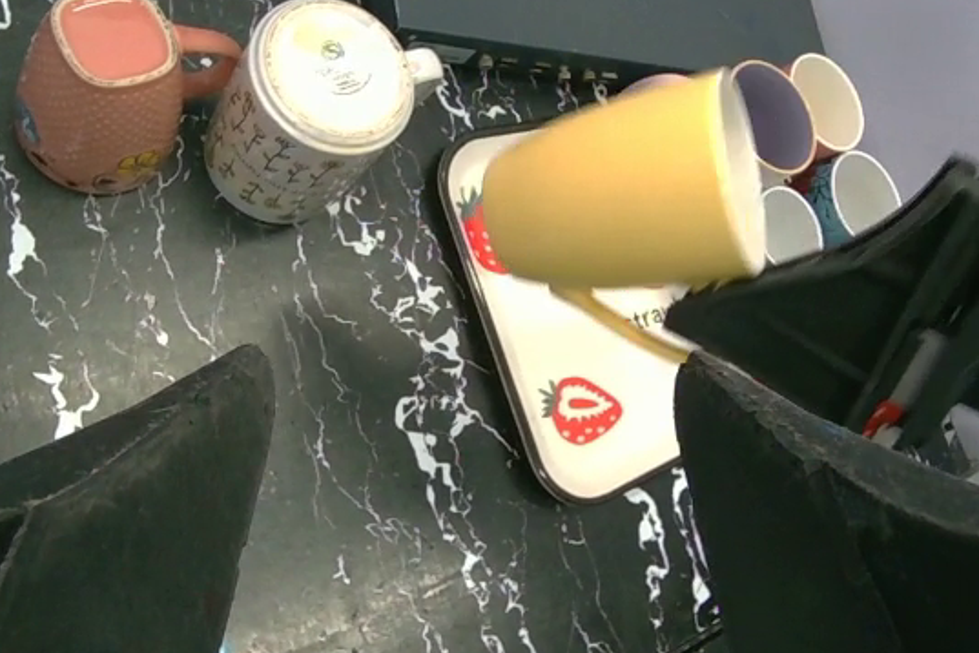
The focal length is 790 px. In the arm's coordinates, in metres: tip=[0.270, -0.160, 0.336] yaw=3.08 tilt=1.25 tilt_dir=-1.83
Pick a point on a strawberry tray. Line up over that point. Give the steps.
Strawberry tray: pixel (591, 389)
Spot straight below the gripper: (171, 470)
Offset right in the image: about 0.272 m
Offset up in the image: about 0.065 m
Image right, in the arm's axes = (cos(yaw), sin(yaw)) = (cos(3.08), sin(3.08)) = (-0.998, 0.062)
Image up, in the arm's axes = (-sin(yaw), cos(yaw)) = (-0.062, -0.998)
Move = offset right * image right + offset up * image up = 0.272 * (-0.998, 0.062) + 0.065 * (-0.062, -0.998) = (-0.275, -0.048) m
Goal = tip + move = (0.270, -0.160) + (-0.275, -0.048) = (-0.005, -0.208) m
Length of the move = sqrt((-0.275)^2 + (-0.048)^2) = 0.279 m
Lined up to begin with (within 0.02 m)? 0.279 >= 0.02, so no
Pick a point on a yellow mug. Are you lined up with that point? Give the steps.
Yellow mug: pixel (624, 192)
Spot straight below the gripper: (171, 470)
Offset right in the image: about 0.109 m
Offset up in the image: about 0.089 m
Image right, in the arm's axes = (cos(yaw), sin(yaw)) = (cos(3.08), sin(3.08)) = (-0.998, 0.062)
Image up, in the arm's axes = (-sin(yaw), cos(yaw)) = (-0.062, -0.998)
Move = offset right * image right + offset up * image up = 0.109 * (-0.998, 0.062) + 0.089 * (-0.062, -0.998) = (-0.114, -0.082) m
Goal = tip + move = (0.270, -0.160) + (-0.114, -0.082) = (0.156, -0.242) m
Length of the move = sqrt((-0.114)^2 + (-0.082)^2) = 0.140 m
Lined up (within 0.02 m)? 0.140 >= 0.02, so no
